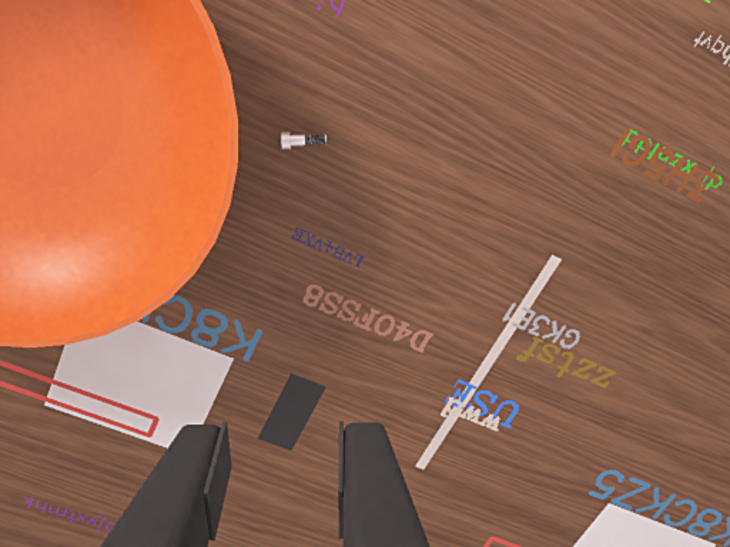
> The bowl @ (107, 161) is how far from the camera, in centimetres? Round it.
The bowl @ (107, 161) lies at roughly 29 cm from the camera.
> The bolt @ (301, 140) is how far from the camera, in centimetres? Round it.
The bolt @ (301, 140) lies at roughly 29 cm from the camera.
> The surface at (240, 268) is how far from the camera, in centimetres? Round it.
The surface at (240, 268) lies at roughly 32 cm from the camera.
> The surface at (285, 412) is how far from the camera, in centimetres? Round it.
The surface at (285, 412) lies at roughly 35 cm from the camera.
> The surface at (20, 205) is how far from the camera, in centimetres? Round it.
The surface at (20, 205) lies at roughly 30 cm from the camera.
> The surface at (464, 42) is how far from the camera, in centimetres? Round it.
The surface at (464, 42) lies at roughly 28 cm from the camera.
